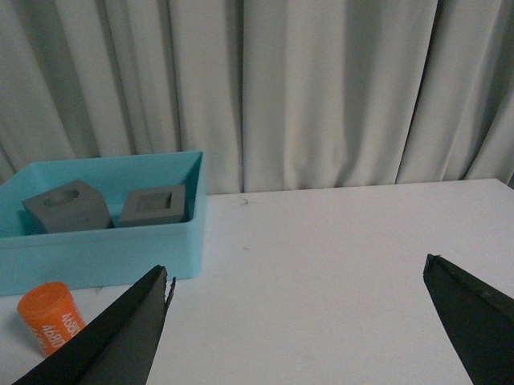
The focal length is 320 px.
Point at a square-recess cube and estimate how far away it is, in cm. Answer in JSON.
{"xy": [157, 204], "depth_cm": 48.1}
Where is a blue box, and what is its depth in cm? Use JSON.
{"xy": [172, 246], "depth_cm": 41.7}
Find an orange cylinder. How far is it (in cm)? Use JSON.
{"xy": [46, 308], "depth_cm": 31.7}
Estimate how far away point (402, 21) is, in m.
0.486
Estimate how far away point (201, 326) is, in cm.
39.1
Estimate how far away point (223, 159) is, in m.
0.617
